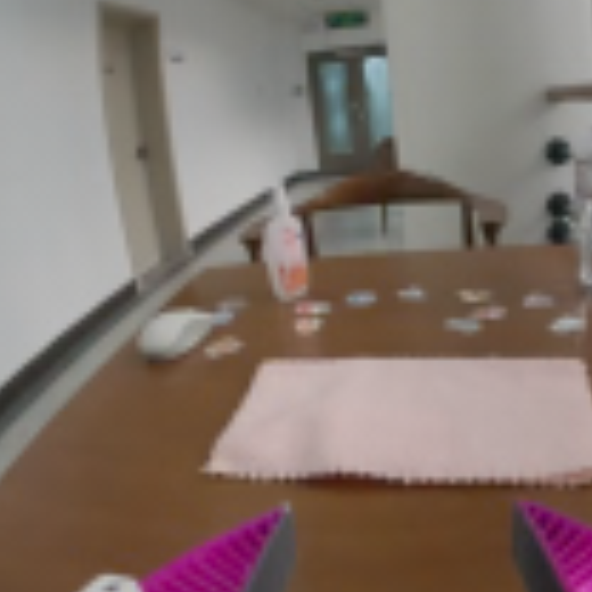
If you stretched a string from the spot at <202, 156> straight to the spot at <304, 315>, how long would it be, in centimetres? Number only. 416.3
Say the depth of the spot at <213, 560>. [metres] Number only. 0.117
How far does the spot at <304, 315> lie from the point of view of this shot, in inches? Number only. 23.3
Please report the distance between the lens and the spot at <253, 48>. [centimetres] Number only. 556.8
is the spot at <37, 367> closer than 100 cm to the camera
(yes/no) no
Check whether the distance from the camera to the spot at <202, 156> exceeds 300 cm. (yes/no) yes
